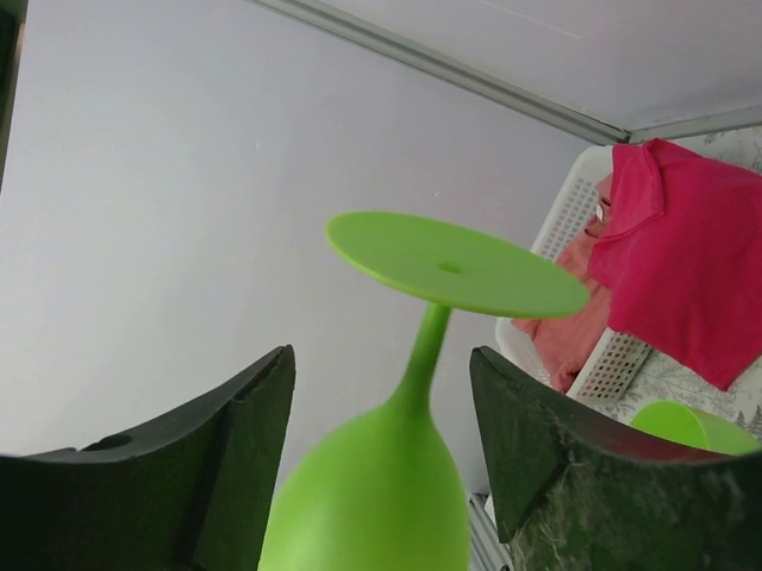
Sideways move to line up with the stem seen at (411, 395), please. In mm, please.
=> 9 millimeters to the right
